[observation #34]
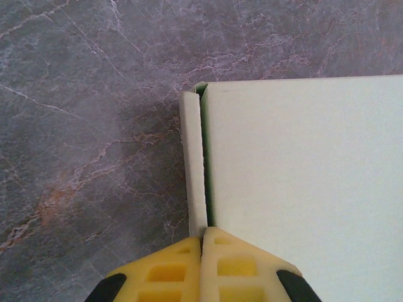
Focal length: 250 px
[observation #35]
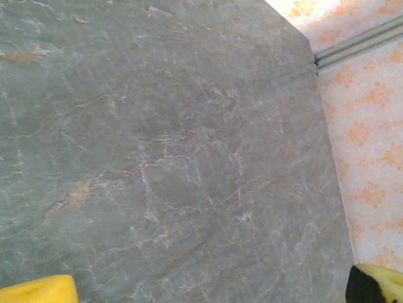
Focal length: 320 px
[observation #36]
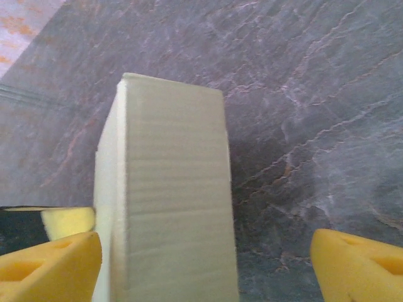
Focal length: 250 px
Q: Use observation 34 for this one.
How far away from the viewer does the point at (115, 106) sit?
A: 4.2 inches
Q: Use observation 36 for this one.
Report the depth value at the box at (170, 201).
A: 3.2 inches
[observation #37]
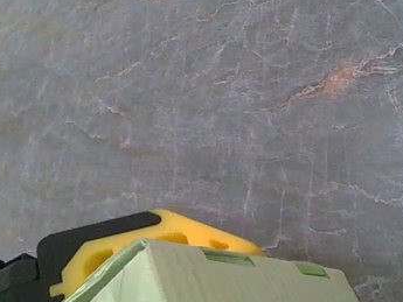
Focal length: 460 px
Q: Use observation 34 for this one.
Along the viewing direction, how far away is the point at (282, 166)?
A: 4.2 inches
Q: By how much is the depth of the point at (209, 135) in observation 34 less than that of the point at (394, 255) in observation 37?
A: 2.3 inches
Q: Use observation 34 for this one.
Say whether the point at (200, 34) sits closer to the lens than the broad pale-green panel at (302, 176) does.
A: nope
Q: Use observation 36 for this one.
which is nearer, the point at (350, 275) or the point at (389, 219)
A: the point at (350, 275)
